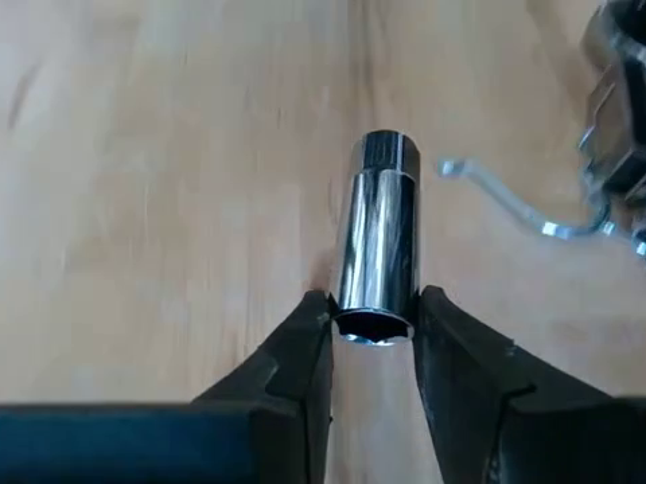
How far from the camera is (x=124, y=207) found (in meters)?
0.178

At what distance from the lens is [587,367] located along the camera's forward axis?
0.482 ft

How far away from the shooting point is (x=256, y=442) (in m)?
0.039

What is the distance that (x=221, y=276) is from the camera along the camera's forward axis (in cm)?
16.3

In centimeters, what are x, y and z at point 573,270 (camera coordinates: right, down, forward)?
(9.6, 1.1, 16.5)

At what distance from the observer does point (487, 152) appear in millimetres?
193

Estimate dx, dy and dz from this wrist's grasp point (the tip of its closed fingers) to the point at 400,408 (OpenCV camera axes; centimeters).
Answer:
(1.3, 3.6, 3.1)

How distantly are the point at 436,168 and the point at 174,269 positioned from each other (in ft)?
0.380

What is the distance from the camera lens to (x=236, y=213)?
0.177m

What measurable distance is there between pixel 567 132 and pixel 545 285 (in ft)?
0.272

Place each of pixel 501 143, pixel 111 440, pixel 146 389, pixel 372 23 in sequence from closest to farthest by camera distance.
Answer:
pixel 111 440 < pixel 146 389 < pixel 501 143 < pixel 372 23

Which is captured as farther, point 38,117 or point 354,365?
point 38,117

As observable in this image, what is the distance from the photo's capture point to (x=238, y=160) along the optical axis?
19.0 centimetres

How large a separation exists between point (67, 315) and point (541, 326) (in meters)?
0.168

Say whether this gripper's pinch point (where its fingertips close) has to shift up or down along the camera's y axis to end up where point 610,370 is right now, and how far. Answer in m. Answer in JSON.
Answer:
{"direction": "down", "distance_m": 0.026}

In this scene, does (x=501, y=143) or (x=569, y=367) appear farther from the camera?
(x=501, y=143)

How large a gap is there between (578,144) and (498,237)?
0.224 ft

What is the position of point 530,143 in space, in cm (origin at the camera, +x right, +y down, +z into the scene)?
(9.5, -4.5, 19.6)

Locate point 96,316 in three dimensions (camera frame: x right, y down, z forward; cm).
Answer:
(-8.0, 2.6, 15.5)

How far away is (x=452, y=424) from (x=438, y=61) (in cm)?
19.7

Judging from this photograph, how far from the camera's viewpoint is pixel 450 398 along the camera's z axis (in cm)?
7.7

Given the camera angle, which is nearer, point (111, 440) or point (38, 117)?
point (111, 440)

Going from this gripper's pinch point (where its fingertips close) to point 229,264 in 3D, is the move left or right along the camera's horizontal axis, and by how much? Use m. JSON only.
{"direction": "left", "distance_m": 0.047}

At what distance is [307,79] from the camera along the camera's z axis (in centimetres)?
21.6

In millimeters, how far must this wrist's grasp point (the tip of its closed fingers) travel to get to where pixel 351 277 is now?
14

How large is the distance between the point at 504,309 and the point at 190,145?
5.75 inches

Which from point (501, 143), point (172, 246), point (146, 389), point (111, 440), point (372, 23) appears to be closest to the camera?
point (111, 440)
